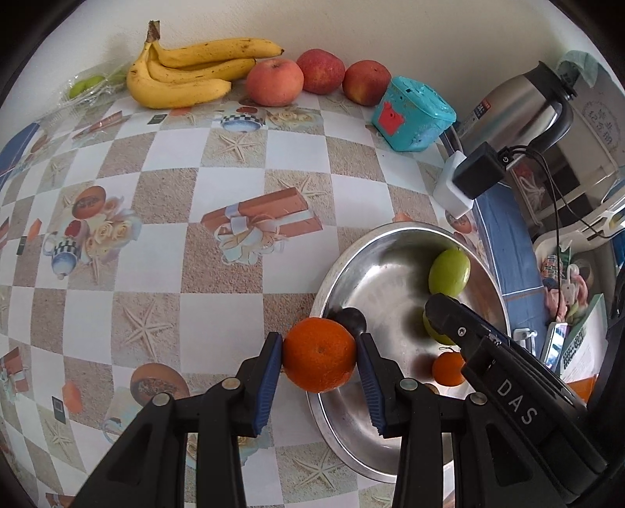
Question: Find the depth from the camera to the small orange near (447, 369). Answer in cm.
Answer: Close to 17.4 cm.

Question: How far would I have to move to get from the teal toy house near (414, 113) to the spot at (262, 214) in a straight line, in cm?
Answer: roughly 20.6 cm

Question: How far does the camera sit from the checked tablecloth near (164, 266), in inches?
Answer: 6.5 in or so.

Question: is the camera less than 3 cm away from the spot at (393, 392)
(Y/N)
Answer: N.

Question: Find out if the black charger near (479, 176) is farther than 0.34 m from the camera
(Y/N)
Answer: N.

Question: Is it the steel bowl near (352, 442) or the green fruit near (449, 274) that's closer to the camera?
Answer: Going with the steel bowl.

